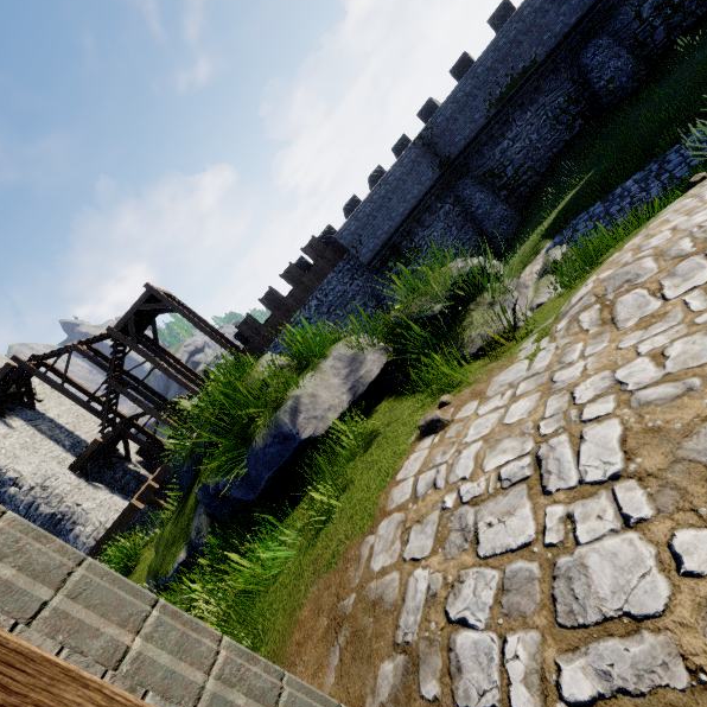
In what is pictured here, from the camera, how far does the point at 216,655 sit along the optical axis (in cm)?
165

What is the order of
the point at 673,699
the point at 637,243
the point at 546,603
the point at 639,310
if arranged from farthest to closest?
the point at 637,243
the point at 639,310
the point at 546,603
the point at 673,699

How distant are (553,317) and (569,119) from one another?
76.3 feet

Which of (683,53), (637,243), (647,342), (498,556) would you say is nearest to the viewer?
(498,556)

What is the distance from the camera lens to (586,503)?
1647 mm

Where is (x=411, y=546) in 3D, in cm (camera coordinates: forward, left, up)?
(237, -37, -122)

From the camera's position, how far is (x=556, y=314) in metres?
3.90

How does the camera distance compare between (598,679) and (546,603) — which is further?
(546,603)

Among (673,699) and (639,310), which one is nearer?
(673,699)

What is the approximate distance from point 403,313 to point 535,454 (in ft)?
11.6

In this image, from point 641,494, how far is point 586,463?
30cm

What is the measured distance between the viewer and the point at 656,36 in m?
18.4

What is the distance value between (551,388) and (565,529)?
1206 mm

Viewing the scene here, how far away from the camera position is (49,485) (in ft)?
57.7

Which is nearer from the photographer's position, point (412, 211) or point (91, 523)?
point (91, 523)

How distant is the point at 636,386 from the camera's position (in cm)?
192

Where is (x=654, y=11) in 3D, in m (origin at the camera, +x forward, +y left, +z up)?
(17.98, -14.01, 15.91)

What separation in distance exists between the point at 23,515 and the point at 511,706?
22873mm

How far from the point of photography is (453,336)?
16.5 ft

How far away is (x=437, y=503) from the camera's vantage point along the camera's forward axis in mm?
2455

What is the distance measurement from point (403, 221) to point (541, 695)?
2415 centimetres

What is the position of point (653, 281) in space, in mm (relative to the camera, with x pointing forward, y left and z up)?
(2793, -2203, 525)

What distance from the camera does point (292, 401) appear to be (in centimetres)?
474
